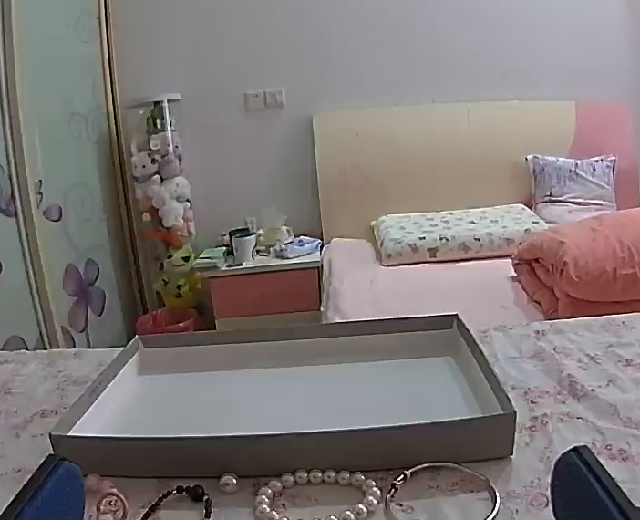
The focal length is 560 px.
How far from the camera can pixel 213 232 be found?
2.53 metres

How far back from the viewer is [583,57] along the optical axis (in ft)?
7.62

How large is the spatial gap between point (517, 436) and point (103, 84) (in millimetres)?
2404

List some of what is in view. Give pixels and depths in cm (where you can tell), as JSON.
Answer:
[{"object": "shallow grey box tray", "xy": [284, 446], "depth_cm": 34.7}, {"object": "black bead bracelet", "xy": [170, 510]}]

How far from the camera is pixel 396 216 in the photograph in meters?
2.33

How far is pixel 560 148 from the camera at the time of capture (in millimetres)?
2335

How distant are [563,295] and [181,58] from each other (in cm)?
191.1

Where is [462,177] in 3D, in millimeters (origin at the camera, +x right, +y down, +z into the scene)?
(618, -363, 2379)

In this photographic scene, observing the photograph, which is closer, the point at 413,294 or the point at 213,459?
the point at 213,459

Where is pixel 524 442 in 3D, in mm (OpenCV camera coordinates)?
(145, 128, 364)

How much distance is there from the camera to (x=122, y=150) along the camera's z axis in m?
2.42

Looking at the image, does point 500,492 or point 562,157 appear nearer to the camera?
point 500,492

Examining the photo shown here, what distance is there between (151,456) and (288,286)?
6.058ft

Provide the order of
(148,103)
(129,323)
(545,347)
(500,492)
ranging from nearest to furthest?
(500,492), (545,347), (148,103), (129,323)

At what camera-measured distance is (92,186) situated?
7.101 feet

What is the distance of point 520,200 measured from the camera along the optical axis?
7.807 ft

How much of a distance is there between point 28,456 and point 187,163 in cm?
219.4

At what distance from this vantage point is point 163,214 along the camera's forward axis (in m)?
2.31
